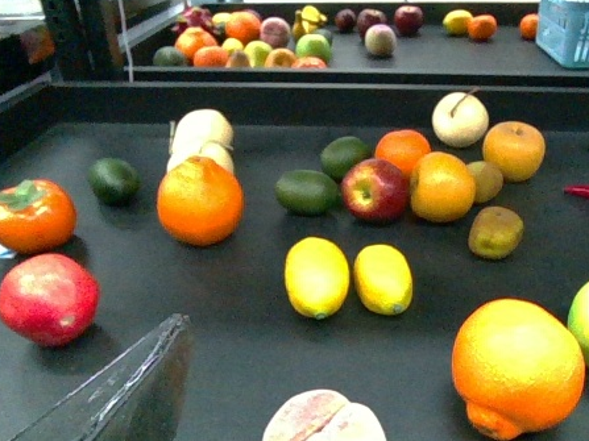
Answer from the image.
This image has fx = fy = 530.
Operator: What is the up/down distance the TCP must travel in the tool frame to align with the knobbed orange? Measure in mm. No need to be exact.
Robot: 203 down
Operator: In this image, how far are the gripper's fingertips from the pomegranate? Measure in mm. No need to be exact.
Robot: 449
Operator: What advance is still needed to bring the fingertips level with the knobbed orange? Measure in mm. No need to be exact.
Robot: 191
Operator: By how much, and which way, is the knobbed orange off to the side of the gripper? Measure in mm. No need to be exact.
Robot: 103 to the right
